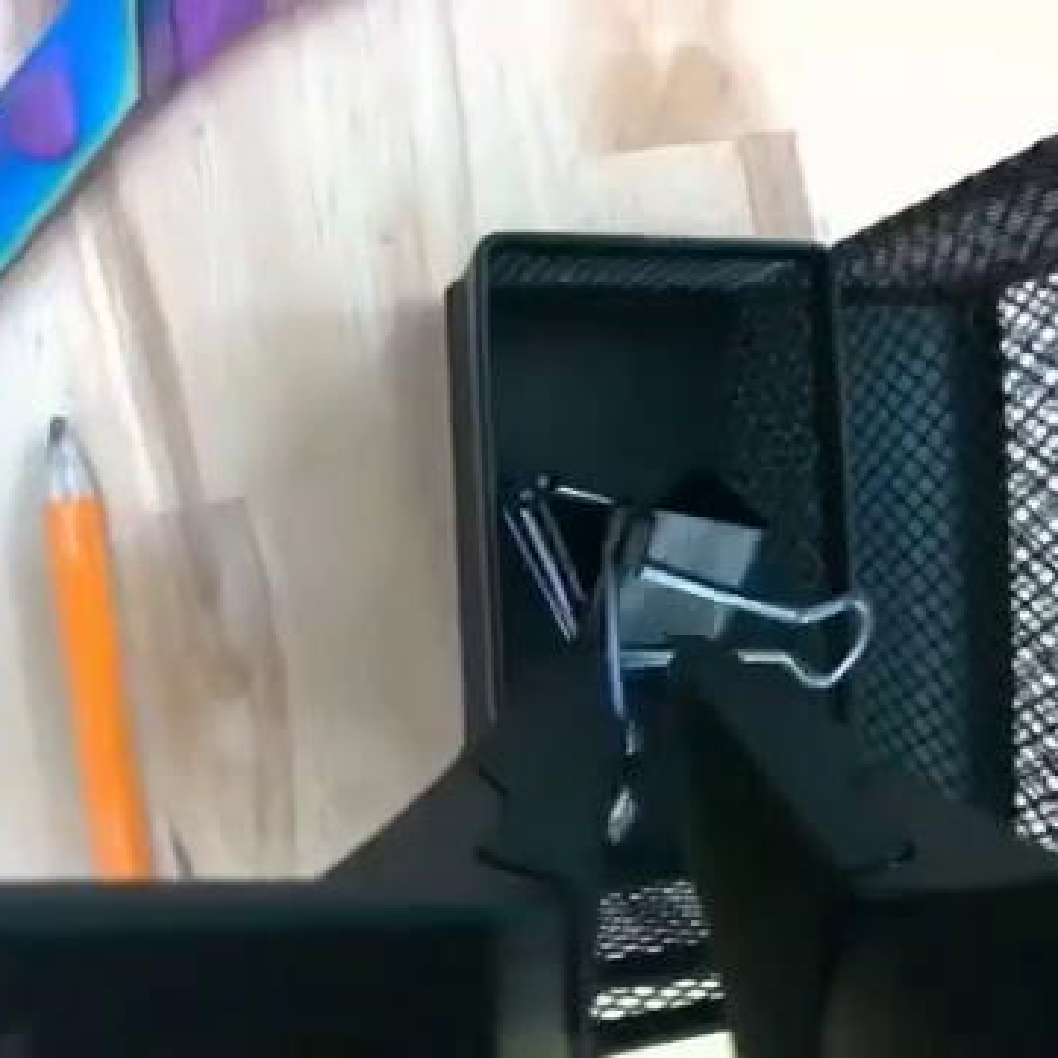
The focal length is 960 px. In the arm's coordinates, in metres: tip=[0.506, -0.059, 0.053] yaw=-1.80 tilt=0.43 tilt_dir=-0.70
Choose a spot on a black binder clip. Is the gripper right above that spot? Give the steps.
Black binder clip: pixel (683, 559)
Where the gripper would land: (560, 639)
Offset right in the image: about 0.016 m
Offset up in the image: about 0.014 m
Image right, in the arm's axes = (cos(yaw), sin(yaw)) = (cos(-1.80), sin(-1.80)) = (-0.227, -0.974)
Image up, in the arm's axes = (-sin(yaw), cos(yaw)) = (0.974, -0.227)
Move = offset right * image right + offset up * image up = 0.016 * (-0.227, -0.974) + 0.014 * (0.974, -0.227) = (0.010, -0.019) m
New position = tip + move = (0.506, -0.059) + (0.010, -0.019) = (0.516, -0.078) m
Length of the move = sqrt(0.010^2 + (-0.019)^2) = 0.021 m
Lined up (within 0.02 m)? 0.021 >= 0.02, so no
